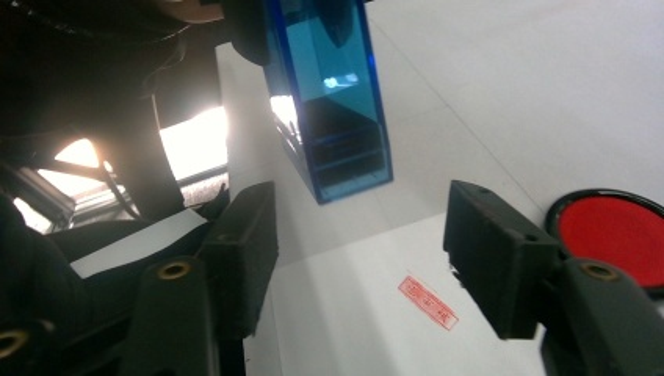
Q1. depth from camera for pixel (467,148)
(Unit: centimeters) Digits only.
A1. 25.8

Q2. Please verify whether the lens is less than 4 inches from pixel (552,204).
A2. Nope

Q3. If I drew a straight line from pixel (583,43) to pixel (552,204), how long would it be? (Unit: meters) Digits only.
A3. 0.201

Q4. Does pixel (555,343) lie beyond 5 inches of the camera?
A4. Nope

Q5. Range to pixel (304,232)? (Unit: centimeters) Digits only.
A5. 23.7

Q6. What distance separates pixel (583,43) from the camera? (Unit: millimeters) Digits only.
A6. 316

